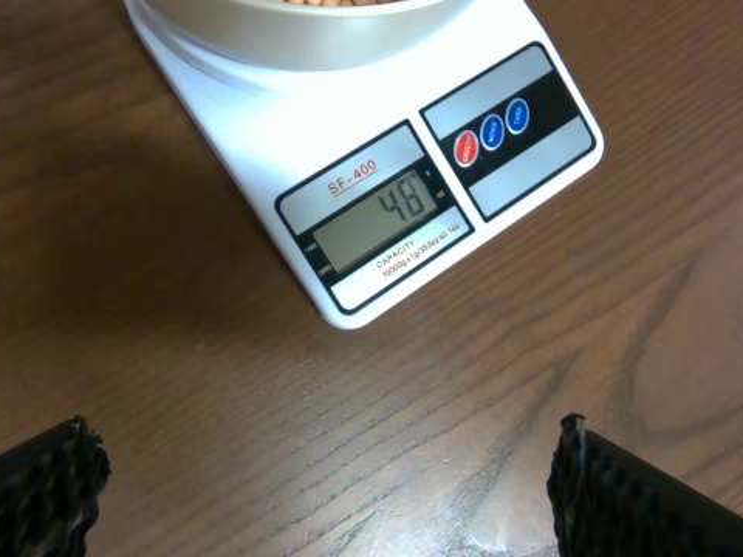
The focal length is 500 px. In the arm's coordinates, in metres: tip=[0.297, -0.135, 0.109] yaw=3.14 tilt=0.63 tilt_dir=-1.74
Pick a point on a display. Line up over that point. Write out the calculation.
Display: pixel (378, 218)
Going straight down, the gripper lands at: (295, 405)
Error right in the picture ≈ 0.031 m
Error up in the picture ≈ 0.076 m
Picture right, in the arm's axes = (cos(yaw), sin(yaw)) = (cos(3.14), sin(3.14)) = (-1.000, 0.002)
Picture up, in the arm's axes = (-sin(yaw), cos(yaw)) = (-0.002, -1.000)
Move = error right × picture right + error up × picture up = 0.031 × (-1.000, 0.002) + 0.076 × (-0.002, -1.000) = (-0.031, -0.076) m
Target = tip + move = (0.297, -0.135) + (-0.031, -0.076) = (0.266, -0.211) m
Distance to move = √((-0.031)² + (-0.076)²) = 0.082 m
Already lined up (within 0.02 m)? 0.082 ≥ 0.02, so no
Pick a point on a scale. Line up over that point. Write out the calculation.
Scale: pixel (395, 155)
Going straight down, the gripper lands at: (295, 405)
Error right in the picture ≈ 0.038 m
Error up in the picture ≈ 0.103 m
Picture right, in the arm's axes = (cos(yaw), sin(yaw)) = (cos(3.14), sin(3.14)) = (-1.000, 0.002)
Picture up, in the arm's axes = (-sin(yaw), cos(yaw)) = (-0.002, -1.000)
Move = error right × picture right + error up × picture up = 0.038 × (-1.000, 0.002) + 0.103 × (-0.002, -1.000) = (-0.038, -0.103) m
Target = tip + move = (0.297, -0.135) + (-0.038, -0.103) = (0.259, -0.238) m
Distance to move = √((-0.038)² + (-0.103)²) = 0.110 m
Already lined up (within 0.02 m)? 0.110 ≥ 0.02, so no
